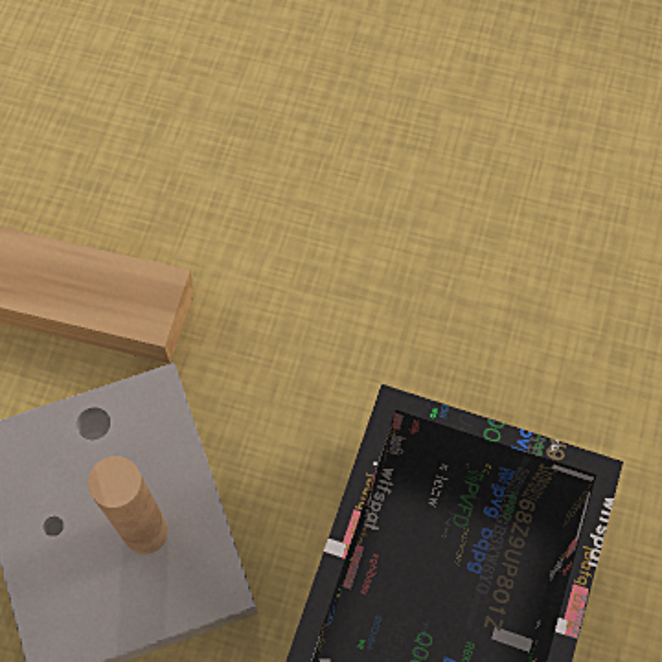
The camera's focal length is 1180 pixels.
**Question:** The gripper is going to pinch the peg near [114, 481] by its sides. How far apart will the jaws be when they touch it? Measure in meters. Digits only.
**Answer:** 0.015

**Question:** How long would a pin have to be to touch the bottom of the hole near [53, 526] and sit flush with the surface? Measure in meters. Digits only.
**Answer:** 0.005

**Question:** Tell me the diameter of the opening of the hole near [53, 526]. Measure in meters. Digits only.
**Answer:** 0.007

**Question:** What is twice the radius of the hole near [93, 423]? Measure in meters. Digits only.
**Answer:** 0.012

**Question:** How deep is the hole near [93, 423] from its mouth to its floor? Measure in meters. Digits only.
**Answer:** 0.006

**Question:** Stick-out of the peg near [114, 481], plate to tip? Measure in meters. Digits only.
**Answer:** 0.065

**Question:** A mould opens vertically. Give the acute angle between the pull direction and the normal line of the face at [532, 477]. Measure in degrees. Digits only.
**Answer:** 90

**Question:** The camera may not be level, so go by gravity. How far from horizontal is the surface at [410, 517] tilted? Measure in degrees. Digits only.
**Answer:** 0

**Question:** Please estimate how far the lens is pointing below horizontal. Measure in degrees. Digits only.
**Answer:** 68

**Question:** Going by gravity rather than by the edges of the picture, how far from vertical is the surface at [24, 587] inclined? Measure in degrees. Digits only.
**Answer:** 90

